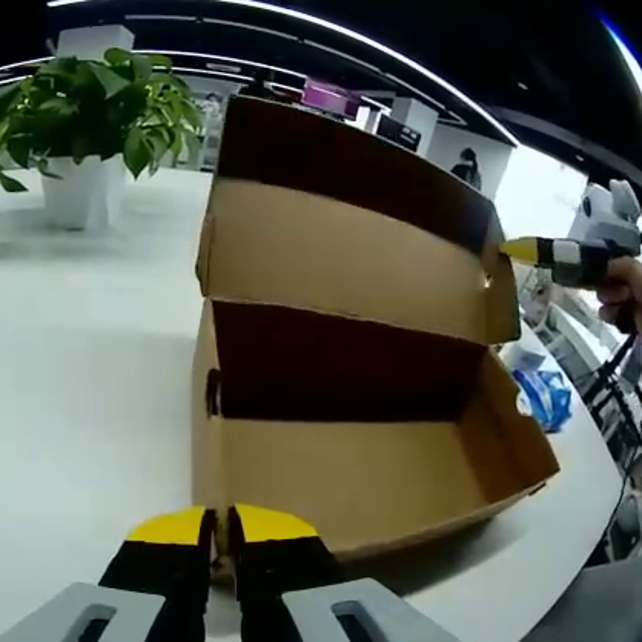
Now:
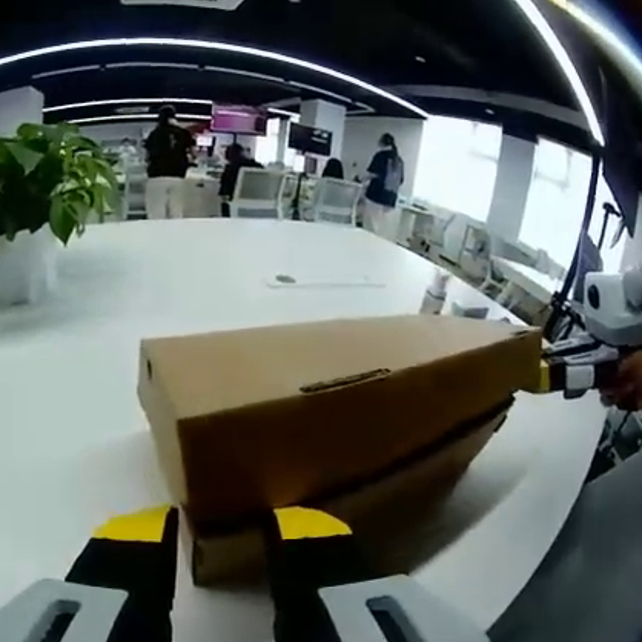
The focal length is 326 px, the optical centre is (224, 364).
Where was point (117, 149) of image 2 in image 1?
[201, 103]
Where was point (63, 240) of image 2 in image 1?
[134, 174]
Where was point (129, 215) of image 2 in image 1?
[203, 168]
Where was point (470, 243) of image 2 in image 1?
[532, 283]
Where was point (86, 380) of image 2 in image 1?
[129, 321]
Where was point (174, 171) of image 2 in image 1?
hidden
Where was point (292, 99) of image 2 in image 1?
[387, 92]
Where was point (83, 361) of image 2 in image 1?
[130, 301]
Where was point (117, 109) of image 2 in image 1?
[208, 64]
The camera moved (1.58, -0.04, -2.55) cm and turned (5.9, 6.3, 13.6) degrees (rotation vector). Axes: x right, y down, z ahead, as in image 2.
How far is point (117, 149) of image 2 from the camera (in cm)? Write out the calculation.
In image 1: (201, 103)
Lens distortion: too large to triangulate
Depth ≈ 478.2 cm
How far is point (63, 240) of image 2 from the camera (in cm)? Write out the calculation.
In image 1: (134, 174)
Lens distortion: too large to triangulate
Depth ≈ 37.2 cm
